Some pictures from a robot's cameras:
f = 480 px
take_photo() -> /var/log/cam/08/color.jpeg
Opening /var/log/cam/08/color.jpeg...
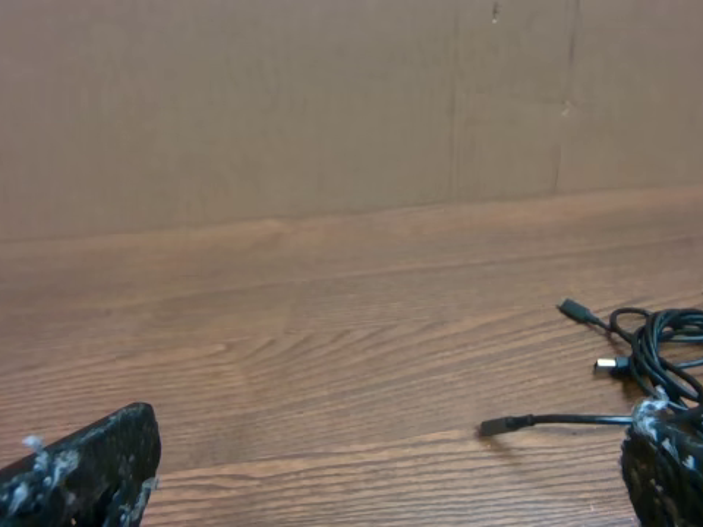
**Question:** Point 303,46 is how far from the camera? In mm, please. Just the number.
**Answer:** 526

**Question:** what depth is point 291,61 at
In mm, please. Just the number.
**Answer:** 533

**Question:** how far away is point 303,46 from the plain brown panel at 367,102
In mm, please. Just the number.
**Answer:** 90

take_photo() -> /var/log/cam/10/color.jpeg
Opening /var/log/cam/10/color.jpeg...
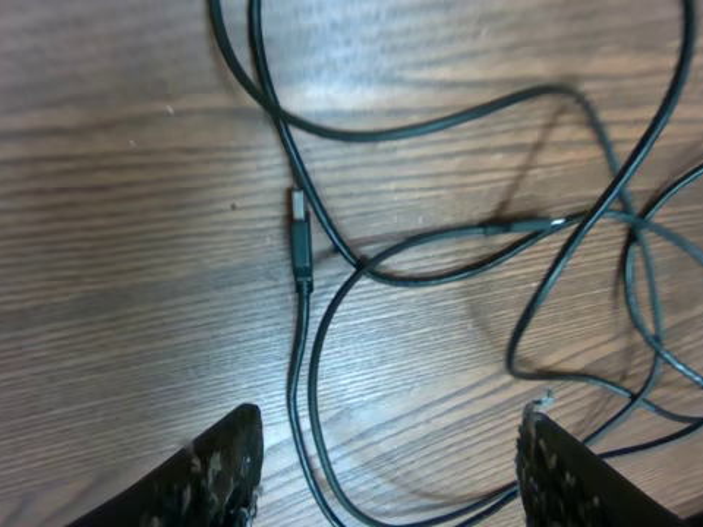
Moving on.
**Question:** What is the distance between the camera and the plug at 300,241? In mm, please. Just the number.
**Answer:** 215

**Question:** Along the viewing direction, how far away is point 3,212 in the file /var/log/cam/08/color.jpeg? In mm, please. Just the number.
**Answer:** 593

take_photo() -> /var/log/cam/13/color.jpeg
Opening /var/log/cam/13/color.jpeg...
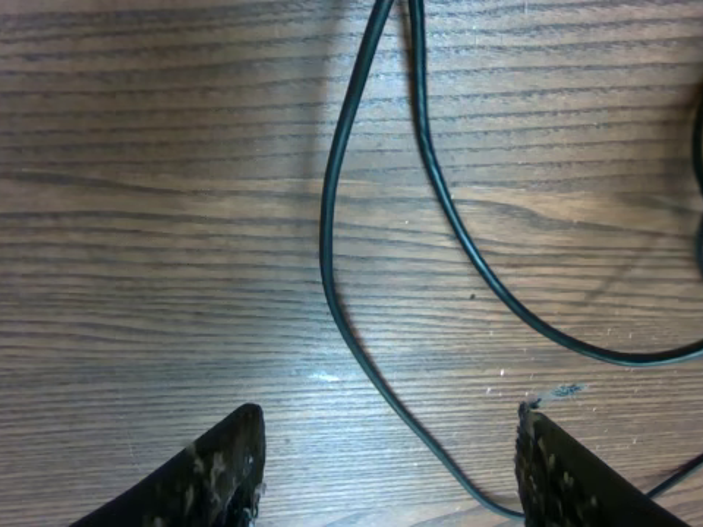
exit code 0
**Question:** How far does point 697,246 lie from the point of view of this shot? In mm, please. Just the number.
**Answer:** 198

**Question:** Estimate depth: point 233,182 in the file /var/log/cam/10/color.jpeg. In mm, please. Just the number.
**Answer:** 206

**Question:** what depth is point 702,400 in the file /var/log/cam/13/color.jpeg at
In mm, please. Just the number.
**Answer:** 234

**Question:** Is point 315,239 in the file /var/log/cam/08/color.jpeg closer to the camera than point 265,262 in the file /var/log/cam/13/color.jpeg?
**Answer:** No

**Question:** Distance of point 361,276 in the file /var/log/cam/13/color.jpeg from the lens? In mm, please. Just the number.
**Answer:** 186

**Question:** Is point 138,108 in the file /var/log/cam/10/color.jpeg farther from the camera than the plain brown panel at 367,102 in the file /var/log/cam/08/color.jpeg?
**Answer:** No

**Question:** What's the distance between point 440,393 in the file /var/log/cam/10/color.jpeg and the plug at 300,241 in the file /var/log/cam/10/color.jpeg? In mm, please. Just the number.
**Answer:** 123

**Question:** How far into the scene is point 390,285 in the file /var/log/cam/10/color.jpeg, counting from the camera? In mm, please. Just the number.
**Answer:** 238

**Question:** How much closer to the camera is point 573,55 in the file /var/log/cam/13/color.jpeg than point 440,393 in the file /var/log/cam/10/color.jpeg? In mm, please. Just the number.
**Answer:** 105

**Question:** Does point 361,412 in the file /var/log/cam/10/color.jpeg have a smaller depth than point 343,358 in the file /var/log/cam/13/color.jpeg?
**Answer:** No

